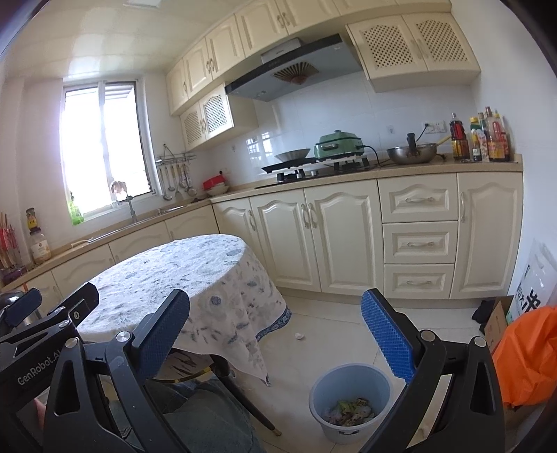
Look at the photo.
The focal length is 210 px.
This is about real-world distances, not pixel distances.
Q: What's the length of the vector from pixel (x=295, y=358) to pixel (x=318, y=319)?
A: 30.4 centimeters
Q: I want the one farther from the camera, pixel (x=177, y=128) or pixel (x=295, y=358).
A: pixel (x=177, y=128)
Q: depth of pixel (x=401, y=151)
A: 90.0 centimeters
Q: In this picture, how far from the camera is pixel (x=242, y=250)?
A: 48.6 centimeters
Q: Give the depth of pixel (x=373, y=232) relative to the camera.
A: 96.8 centimeters
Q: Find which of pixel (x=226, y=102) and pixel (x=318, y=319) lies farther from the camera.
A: pixel (x=226, y=102)
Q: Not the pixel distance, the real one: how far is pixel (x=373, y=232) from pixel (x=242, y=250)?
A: 74.0 centimeters
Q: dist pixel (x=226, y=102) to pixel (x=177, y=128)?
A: 69.0 centimeters
